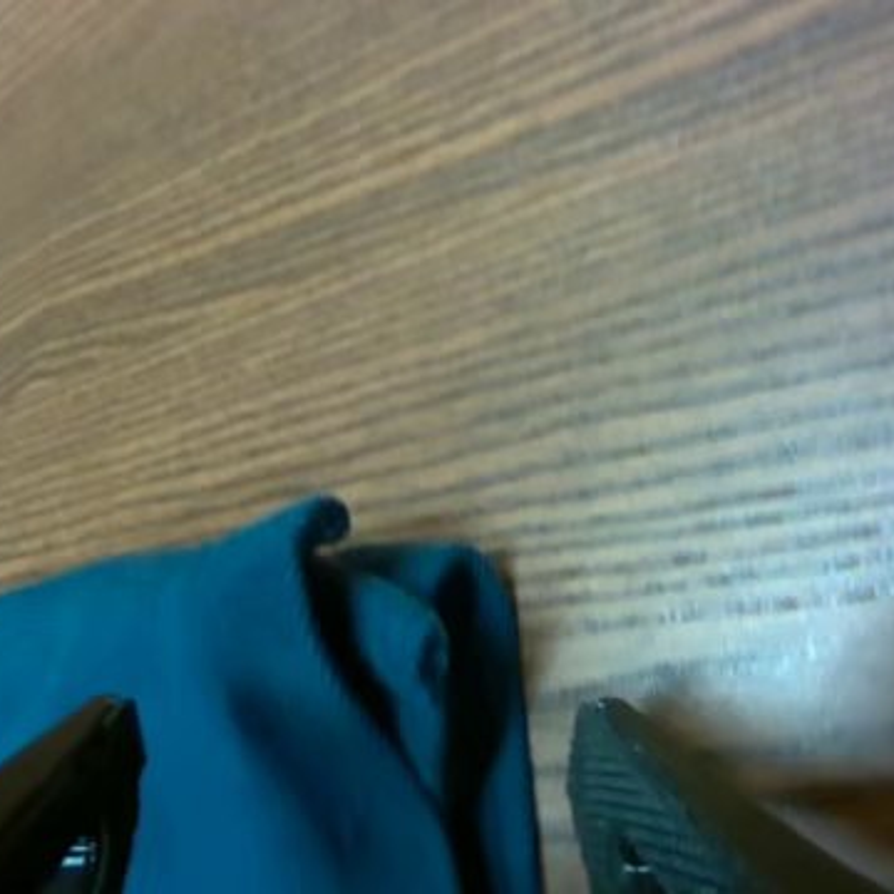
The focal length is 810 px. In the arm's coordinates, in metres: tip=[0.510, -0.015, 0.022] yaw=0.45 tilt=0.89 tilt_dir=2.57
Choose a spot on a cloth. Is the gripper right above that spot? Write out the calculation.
Cloth: at (314, 661)
Spot straight below the gripper: (451, 730)
Gap right in the image ≈ -0.021 m
Gap up in the image ≈ 0.010 m
Image right, in the arm's axes = (cos(yaw), sin(yaw)) = (cos(0.45), sin(0.45)) = (0.900, 0.435)
Image up, in the arm's axes = (-sin(yaw), cos(yaw)) = (-0.435, 0.900)
Move = gap right × image right + gap up × image up = -0.021 × (0.900, 0.435) + 0.010 × (-0.435, 0.900) = (-0.023, 0.000) m
Goal = tip + move = (0.510, -0.015) + (-0.023, 0.000) = (0.487, -0.015) m
Length of the move = √((-0.023)² + 0.000²) = 0.023 m
Lined up (within 0.02 m)? 0.023 ≥ 0.02, so no
